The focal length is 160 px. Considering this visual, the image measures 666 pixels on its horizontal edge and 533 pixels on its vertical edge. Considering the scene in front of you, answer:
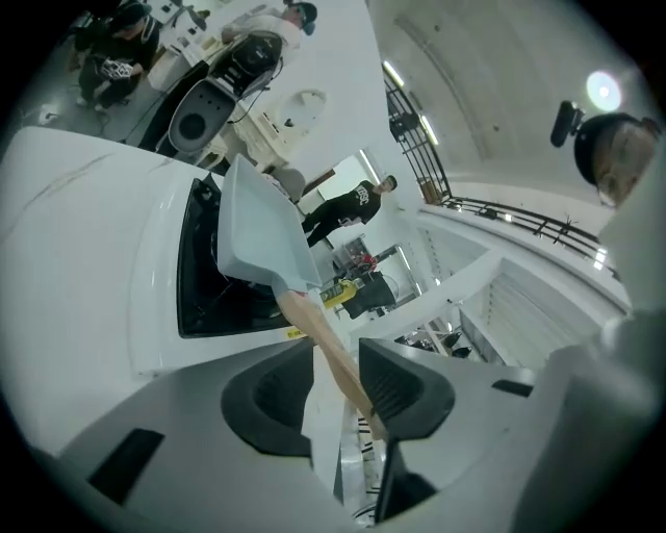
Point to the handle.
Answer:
(325, 336)

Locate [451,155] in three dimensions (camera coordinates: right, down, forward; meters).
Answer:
(4.463, -4.240, 4.557)

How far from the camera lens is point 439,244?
342.9cm

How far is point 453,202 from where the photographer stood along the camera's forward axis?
3.349 m

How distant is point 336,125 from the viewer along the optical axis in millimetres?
1548

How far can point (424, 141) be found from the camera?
9.534 feet

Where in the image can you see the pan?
(260,234)

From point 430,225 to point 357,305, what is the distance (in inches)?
97.97

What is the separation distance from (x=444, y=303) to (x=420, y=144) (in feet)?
11.976

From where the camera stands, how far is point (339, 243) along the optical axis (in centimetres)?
490.4

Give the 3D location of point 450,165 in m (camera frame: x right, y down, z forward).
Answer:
(4.604, -4.035, 4.895)

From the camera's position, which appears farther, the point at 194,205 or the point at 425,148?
the point at 425,148

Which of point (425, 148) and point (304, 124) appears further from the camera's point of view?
point (425, 148)

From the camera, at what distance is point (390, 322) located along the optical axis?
1.745 metres

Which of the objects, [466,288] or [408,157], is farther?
[408,157]

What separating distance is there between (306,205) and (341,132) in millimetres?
2650

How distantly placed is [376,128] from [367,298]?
85.09 inches

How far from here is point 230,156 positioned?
5.266 ft

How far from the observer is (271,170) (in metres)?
1.548
